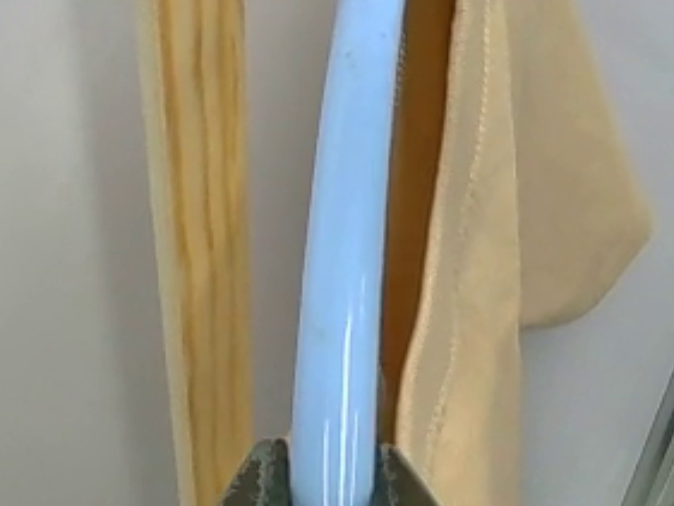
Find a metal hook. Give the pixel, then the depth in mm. This image doesn't seem to have a metal hook in it.
Find the wooden post and give the pixel. (193, 113)
Is the spot at pixel (339, 324) farther from the camera than the spot at pixel (185, 267), or is it the other way around? Reply in plain English. Of the spot at pixel (339, 324) and the spot at pixel (185, 267), the one sitting further away is the spot at pixel (185, 267).
At what distance from the camera does the spot at pixel (142, 154) appear? Reply in plain English. Judging by eye, the spot at pixel (142, 154) is 381 mm from the camera.
